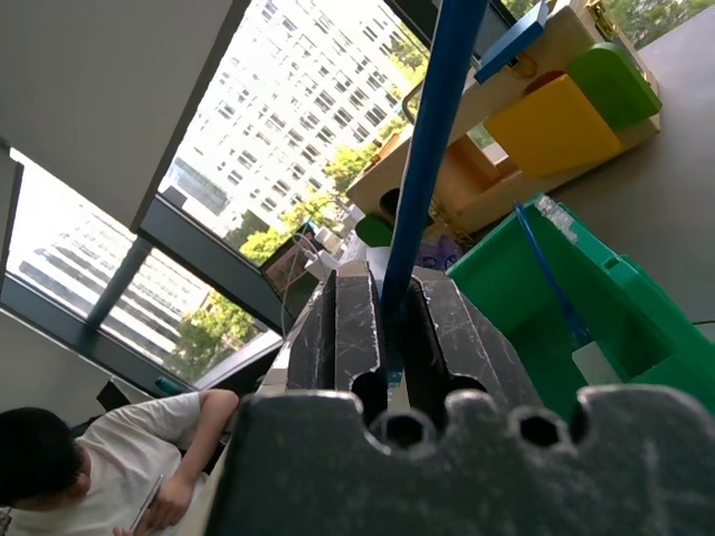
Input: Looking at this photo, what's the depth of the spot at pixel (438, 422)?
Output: Approximately 2.6 inches.
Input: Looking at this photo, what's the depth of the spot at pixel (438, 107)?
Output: Approximately 2.6 inches.
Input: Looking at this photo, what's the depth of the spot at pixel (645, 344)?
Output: Approximately 8.9 inches.
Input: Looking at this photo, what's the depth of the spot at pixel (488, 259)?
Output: Approximately 13.3 inches.
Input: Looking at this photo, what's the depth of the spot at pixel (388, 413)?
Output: Approximately 2.6 inches.
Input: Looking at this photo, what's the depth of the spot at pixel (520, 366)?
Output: Approximately 2.7 inches.
